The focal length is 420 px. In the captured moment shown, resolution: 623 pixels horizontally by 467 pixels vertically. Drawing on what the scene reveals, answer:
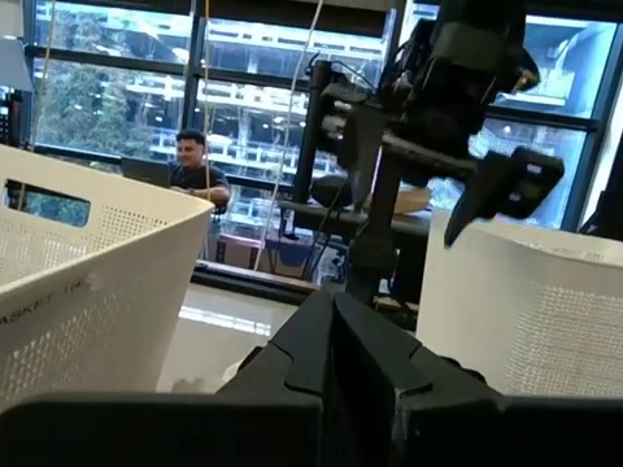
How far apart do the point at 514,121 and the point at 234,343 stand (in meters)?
3.124

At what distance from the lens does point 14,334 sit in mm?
122

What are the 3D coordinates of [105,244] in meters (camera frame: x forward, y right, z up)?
(0.343, -0.174, -0.009)

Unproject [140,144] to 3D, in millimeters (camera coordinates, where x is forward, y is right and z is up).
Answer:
(3292, -1377, 715)

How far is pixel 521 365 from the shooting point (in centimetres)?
34.8

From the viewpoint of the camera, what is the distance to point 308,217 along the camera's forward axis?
3.883 ft

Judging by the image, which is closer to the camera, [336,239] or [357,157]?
[357,157]

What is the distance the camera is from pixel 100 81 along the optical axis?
10.543ft

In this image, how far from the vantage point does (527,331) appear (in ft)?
1.129

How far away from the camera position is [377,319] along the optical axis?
86 mm

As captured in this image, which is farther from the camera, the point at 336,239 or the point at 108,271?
the point at 336,239

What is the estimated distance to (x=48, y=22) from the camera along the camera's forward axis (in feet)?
10.335

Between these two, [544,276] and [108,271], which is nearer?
[108,271]

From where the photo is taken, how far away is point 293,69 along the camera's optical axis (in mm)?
3162

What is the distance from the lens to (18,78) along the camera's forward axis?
2.977 metres

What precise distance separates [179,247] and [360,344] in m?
0.209

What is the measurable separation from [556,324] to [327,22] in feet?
10.528

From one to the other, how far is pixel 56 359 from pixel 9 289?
0.184 feet

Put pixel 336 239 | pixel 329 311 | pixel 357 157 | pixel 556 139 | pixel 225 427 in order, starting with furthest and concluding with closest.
pixel 556 139 > pixel 336 239 > pixel 357 157 > pixel 329 311 > pixel 225 427

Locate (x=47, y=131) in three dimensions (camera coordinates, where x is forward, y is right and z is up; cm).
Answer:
(326.7, -215.6, 83.2)

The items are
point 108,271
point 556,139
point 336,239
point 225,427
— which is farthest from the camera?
point 556,139

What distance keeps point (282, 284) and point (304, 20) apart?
2800 mm

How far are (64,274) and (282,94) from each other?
3249 mm
